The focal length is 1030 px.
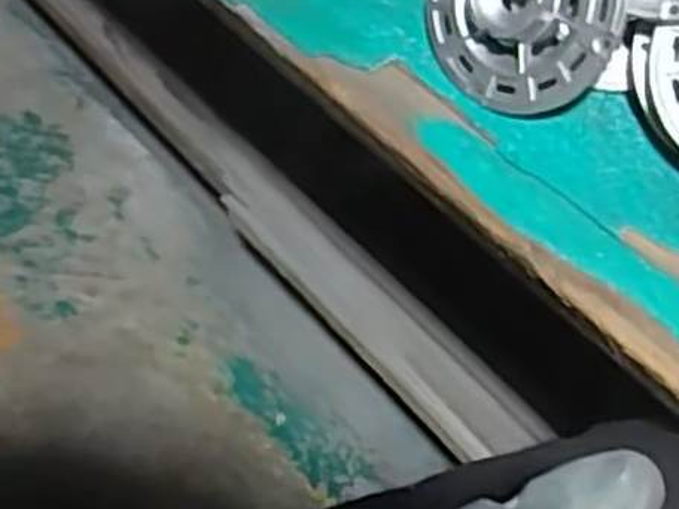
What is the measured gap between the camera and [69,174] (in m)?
1.408

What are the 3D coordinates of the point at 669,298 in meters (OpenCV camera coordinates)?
(0.146, 0.020, 0.446)

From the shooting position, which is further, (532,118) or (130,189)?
(130,189)

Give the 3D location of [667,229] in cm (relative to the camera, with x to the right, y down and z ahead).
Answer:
(15.0, -1.1, 45.9)

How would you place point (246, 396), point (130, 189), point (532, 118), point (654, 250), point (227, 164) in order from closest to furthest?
point (654, 250), point (532, 118), point (227, 164), point (246, 396), point (130, 189)

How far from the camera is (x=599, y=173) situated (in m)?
0.480

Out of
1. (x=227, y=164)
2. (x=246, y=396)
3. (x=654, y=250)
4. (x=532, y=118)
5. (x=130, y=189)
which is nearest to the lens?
(x=654, y=250)

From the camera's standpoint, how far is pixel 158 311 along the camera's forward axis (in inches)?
50.51

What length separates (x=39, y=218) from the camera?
138.5cm

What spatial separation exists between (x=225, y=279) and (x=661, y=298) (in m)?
0.922

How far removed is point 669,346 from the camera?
435 mm

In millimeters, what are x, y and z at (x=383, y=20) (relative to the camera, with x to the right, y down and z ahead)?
(24, -127, 550)

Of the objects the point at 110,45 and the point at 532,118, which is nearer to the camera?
the point at 532,118

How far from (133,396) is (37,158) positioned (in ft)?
1.272

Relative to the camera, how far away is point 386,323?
3.496 feet

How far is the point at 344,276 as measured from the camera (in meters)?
1.069

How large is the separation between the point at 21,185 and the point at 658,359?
1.146 m

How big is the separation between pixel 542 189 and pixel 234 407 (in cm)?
80.1

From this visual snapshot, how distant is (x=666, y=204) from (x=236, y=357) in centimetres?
85.1

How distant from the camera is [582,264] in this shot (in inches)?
18.18

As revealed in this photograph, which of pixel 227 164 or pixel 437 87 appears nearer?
pixel 437 87

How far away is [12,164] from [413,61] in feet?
3.374

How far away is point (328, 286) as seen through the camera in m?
1.082
